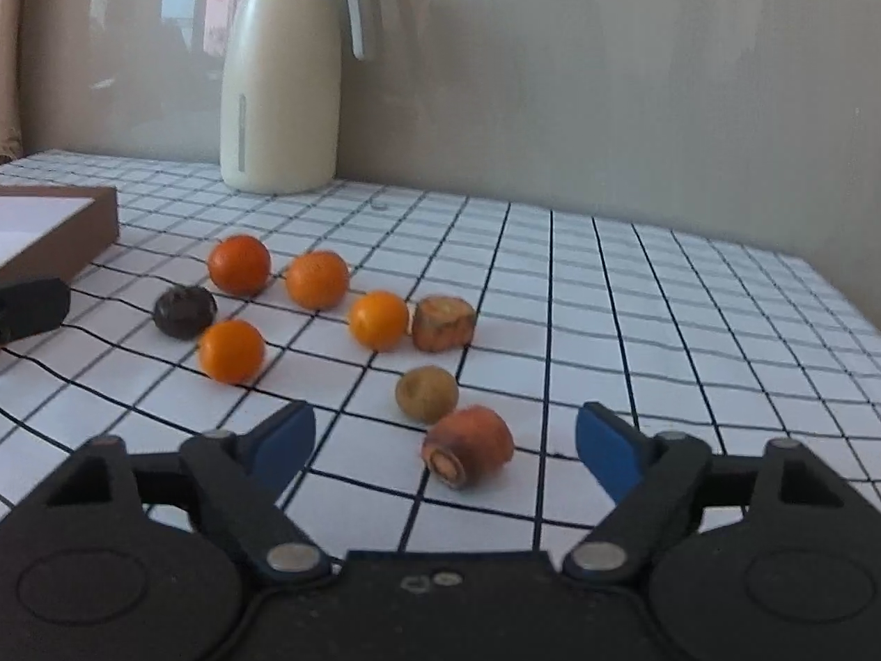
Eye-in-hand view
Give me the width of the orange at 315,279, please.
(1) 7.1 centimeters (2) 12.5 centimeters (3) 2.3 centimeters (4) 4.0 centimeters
(4) 4.0 centimeters

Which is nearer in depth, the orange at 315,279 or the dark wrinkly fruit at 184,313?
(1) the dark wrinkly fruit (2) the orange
(1) the dark wrinkly fruit

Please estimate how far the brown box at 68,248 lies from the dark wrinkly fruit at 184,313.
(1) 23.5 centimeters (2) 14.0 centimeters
(2) 14.0 centimeters

